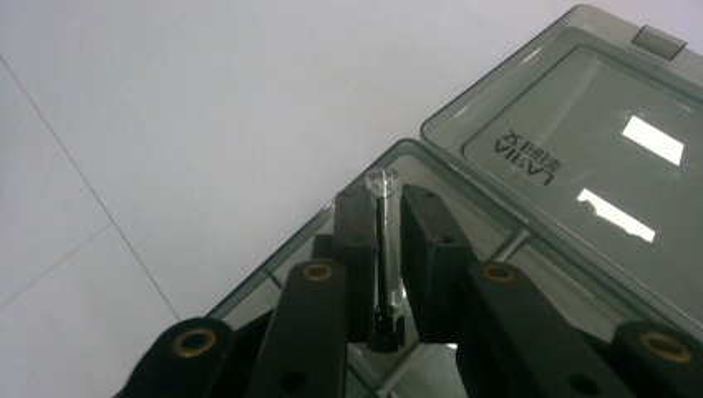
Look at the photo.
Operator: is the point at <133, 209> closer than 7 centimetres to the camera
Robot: nope
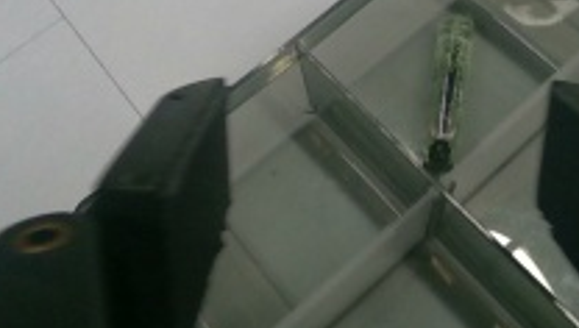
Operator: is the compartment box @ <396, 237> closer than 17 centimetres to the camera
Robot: yep
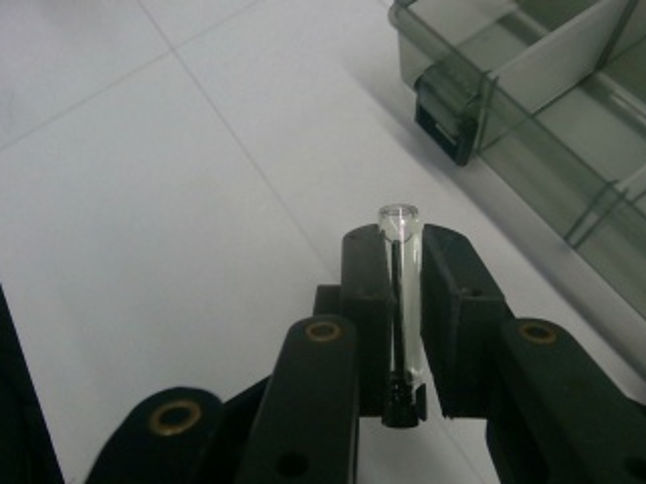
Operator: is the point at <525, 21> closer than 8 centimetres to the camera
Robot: nope
